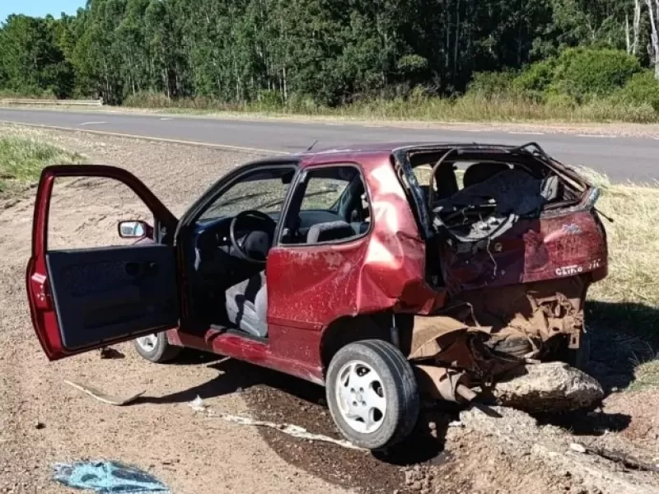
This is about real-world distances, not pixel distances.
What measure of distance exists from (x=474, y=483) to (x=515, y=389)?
62 centimetres

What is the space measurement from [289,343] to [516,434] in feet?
4.55

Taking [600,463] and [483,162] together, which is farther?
[483,162]

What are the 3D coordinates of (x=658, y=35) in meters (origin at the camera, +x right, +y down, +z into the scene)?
(16.37, -10.51, 41.41)

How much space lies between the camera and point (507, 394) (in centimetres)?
457

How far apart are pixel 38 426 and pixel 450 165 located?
296 centimetres

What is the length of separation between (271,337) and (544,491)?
6.07 feet

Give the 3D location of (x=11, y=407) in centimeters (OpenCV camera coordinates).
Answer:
(-199, 101, 523)

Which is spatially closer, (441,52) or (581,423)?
(581,423)

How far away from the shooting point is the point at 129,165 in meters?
17.3

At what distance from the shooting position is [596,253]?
4902 mm

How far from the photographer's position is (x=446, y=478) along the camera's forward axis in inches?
169

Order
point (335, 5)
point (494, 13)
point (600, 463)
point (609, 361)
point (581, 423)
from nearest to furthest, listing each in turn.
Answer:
point (600, 463), point (581, 423), point (609, 361), point (335, 5), point (494, 13)

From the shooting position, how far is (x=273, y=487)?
422 cm

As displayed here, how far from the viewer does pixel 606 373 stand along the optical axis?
5.68 m

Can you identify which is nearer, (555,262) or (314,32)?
(555,262)

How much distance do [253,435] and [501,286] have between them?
167 cm

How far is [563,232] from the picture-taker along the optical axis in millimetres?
4785

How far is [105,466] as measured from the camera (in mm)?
4383

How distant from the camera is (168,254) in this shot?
5.56m

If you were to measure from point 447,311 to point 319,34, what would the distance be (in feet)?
136

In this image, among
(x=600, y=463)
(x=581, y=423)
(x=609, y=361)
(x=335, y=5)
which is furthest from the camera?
(x=335, y=5)

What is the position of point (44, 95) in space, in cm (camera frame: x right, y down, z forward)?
(-2649, -1411, 7725)
